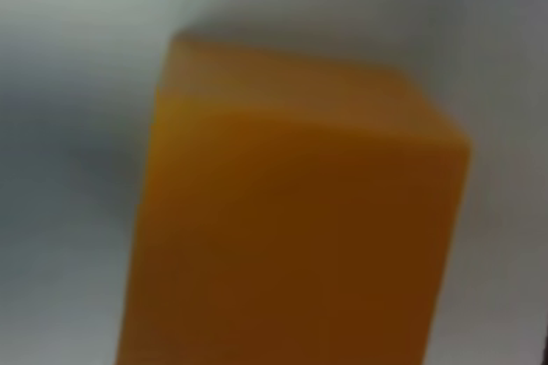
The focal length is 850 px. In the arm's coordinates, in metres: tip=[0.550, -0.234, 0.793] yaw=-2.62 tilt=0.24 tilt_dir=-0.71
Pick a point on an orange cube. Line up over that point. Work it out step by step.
Orange cube: pixel (304, 186)
Going straight down, the gripper lands at: (179, 305)
Gap right in the picture ≈ 0.014 m
Gap up in the picture ≈ 0.023 m
Picture right, in the arm's axes = (cos(yaw), sin(yaw)) = (cos(-2.62), sin(-2.62)) = (-0.867, -0.498)
Picture up, in the arm's axes = (-sin(yaw), cos(yaw)) = (0.498, -0.867)
Move = gap right × picture right + gap up × picture up = 0.014 × (-0.867, -0.498) + 0.023 × (0.498, -0.867) = (-0.001, -0.027) m
Goal = tip + move = (0.550, -0.234) + (-0.001, -0.027) = (0.549, -0.261) m
Length of the move = √((-0.001)² + (-0.027)²) = 0.027 m
Lined up to begin with (within 0.02 m)? 0.027 ≥ 0.02, so no
